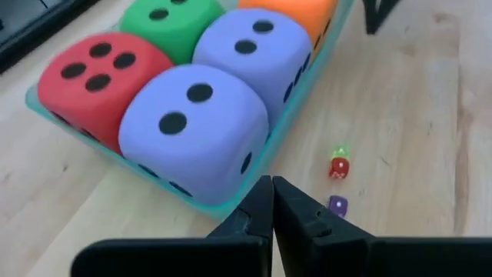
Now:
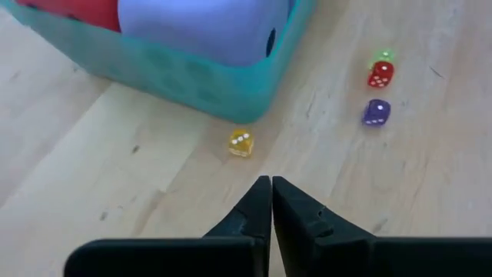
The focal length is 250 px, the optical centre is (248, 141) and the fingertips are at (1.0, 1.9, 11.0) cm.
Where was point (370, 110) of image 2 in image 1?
[330, 207]
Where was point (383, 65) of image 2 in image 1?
[340, 162]
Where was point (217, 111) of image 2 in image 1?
[200, 209]
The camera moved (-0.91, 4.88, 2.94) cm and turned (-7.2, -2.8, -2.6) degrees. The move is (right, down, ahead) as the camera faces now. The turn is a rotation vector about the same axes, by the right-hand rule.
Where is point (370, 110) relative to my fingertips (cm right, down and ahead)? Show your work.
Same point in image 1: (330, 207)
Lens distortion: small
Corrected for the turn = (330, 207) rotated by (7.2, 2.8, 2.6) degrees = (339, 179)
Shift in y = 179 − 110 = 69 px
Pixels from centre = 179 − 141 = 38 px
Depth = (focal length × move down − pixels from centre × move ahead) / shift = (250 × 4.88 − 38 × 2.94) / 69 = (1220 − 111.72) / 69 = 1108.28 / 69 = 16.1 cm
Right of the camera = (x − centre x) × depth / focal length = (370 − 248) × 16.1 / 250 = 7.9 cm
Down from the camera = (y − centre y) × depth / focal length = (110 − 141) × 16.1 / 250 = -2.0 cm
From the fingertips = (right, down, depth) − fingertips = (7.9, -2.0, 16.1) − (1.0, 1.9, 11.0) = (6.9, -3.9, 5.1) cm
Between the fingers? no
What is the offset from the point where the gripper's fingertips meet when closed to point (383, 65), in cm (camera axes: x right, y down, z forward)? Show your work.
Same point in image 1: (340, 162)
Lens distortion: small
Corrected for the turn = (340, 162) rotated by (7.2, 2.8, 2.6) degrees = (353, 135)
Shift in y = 135 − 65 = 70 px
Pixels from centre = 135 − 141 = -6 px
Depth = (focal length × move down − pixels from centre × move ahead) / shift = (250 × 4.88 − (-6) × 2.94) / 70 = (1220 − (-17.64)) / 70 = 1237.64 / 70 = 17.7 cm
Right of the camera = (x − centre x) × depth / focal length = (383 − 248) × 17.7 / 250 = 9.6 cm
Down from the camera = (y − centre y) × depth / focal length = (65 − 141) × 17.7 / 250 = -5.4 cm
From the fingertips = (right, down, depth) − fingertips = (9.6, -5.4, 17.7) − (1.0, 1.9, 11.0) = (8.6, -7.3, 6.7) cm
Between the fingers? no
